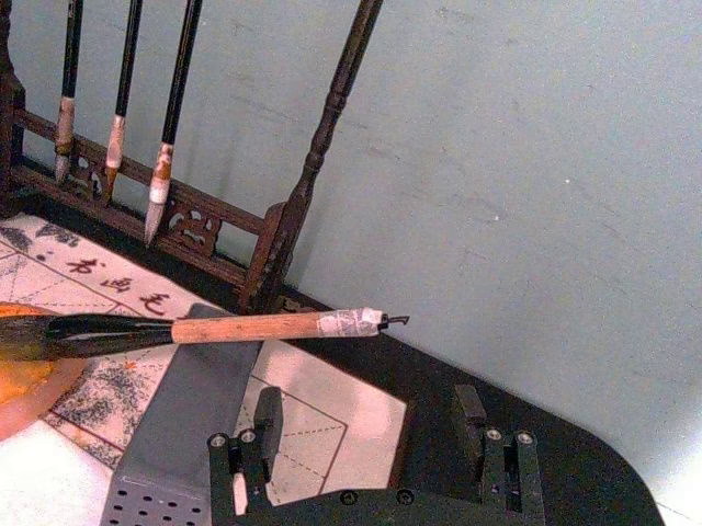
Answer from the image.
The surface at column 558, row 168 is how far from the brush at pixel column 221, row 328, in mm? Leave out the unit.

295

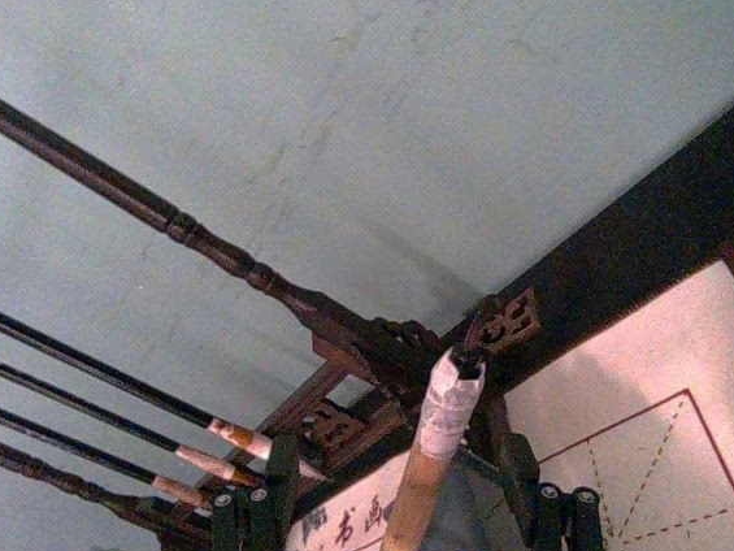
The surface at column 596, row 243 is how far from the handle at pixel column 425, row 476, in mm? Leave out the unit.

214

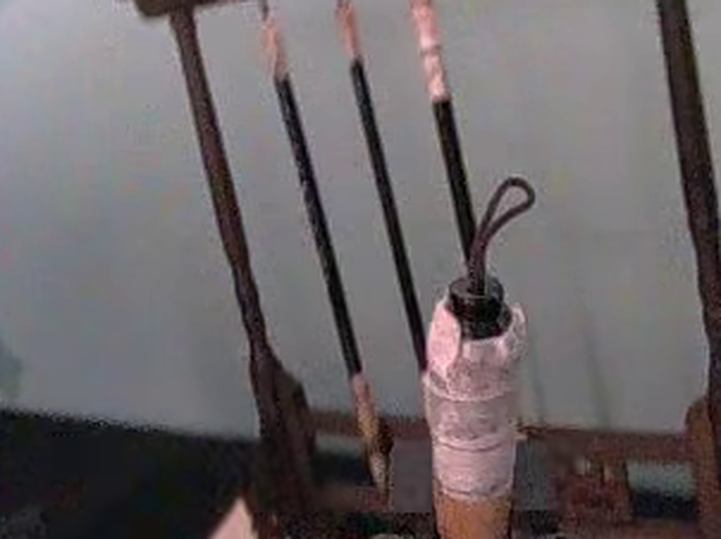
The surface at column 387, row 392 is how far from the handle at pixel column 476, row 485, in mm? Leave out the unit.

522

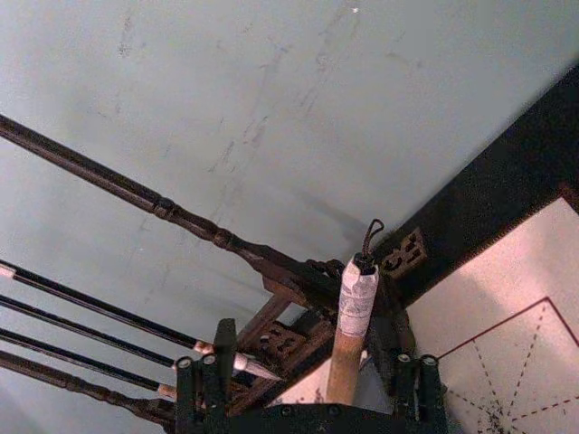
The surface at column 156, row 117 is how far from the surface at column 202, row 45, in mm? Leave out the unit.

74

